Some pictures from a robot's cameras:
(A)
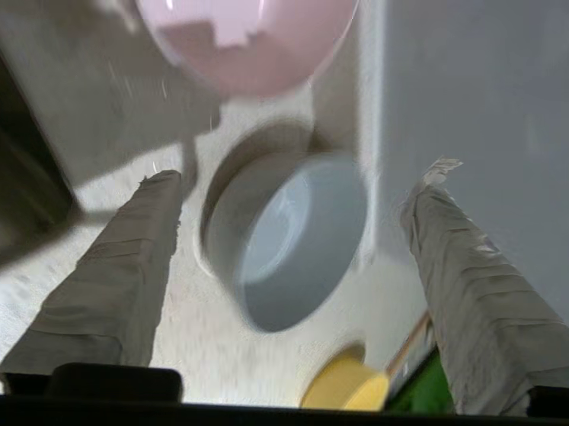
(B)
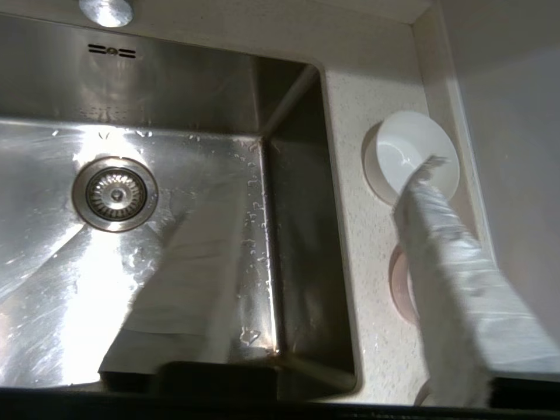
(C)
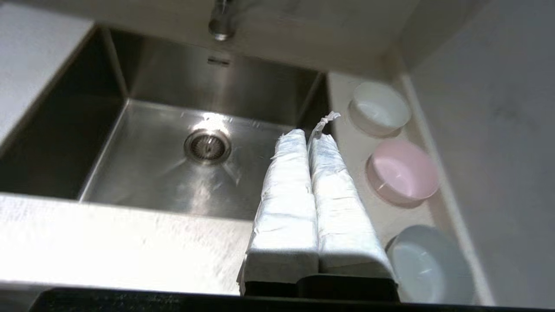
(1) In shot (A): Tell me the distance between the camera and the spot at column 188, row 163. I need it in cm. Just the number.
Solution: 21.8
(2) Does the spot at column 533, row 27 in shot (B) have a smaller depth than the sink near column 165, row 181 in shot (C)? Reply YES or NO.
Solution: YES
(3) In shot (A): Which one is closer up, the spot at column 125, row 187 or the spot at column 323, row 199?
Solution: spot at column 125, row 187
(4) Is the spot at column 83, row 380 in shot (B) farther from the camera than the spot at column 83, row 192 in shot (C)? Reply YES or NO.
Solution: NO
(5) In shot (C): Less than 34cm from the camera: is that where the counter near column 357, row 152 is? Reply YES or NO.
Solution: NO
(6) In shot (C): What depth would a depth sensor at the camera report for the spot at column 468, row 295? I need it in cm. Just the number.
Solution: 38.4
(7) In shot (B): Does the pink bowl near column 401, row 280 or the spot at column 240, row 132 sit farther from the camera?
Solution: spot at column 240, row 132
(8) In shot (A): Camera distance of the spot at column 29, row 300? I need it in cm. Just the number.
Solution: 17.9
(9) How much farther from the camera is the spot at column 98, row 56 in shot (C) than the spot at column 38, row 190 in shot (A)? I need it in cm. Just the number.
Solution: 40.6
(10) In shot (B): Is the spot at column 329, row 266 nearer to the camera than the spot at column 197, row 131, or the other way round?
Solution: spot at column 329, row 266
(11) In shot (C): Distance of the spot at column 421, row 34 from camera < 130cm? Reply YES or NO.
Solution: YES
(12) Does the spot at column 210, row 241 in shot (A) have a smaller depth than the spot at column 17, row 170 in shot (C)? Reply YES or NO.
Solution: YES
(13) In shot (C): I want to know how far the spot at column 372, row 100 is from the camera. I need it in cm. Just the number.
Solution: 59.9
